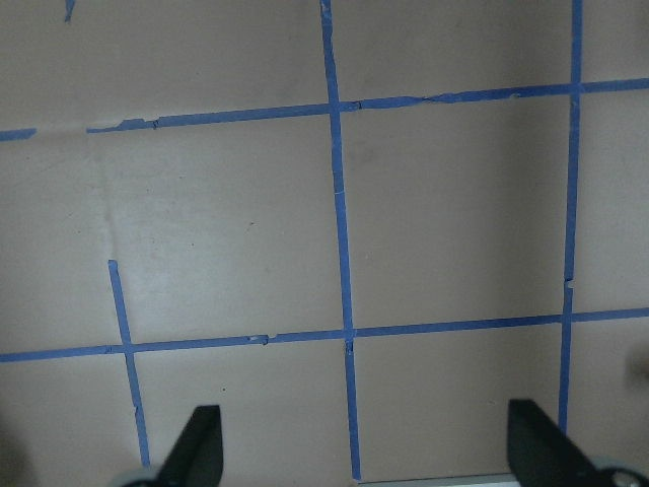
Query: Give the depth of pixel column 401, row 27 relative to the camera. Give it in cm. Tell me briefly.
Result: Pixel column 401, row 27 is at a depth of 45.1 cm.
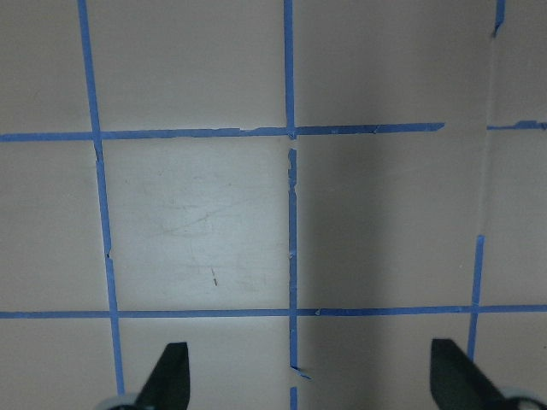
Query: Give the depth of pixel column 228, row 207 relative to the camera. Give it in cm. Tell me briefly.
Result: Pixel column 228, row 207 is at a depth of 50.4 cm.
